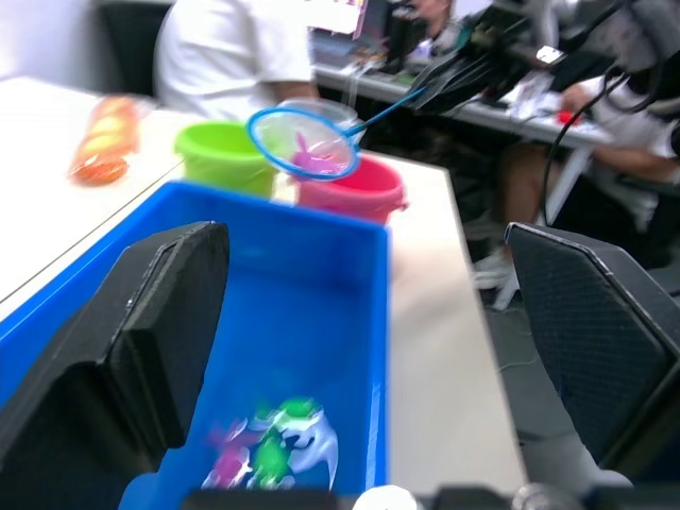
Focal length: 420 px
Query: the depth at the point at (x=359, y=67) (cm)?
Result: 132.2 centimeters
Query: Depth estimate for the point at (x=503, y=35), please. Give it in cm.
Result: 31.1 centimeters
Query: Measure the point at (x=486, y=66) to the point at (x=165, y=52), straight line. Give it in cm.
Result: 83.4 centimeters
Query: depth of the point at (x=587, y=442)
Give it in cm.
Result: 7.1 centimeters
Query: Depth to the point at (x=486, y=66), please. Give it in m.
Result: 0.322 meters
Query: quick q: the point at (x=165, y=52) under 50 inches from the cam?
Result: yes
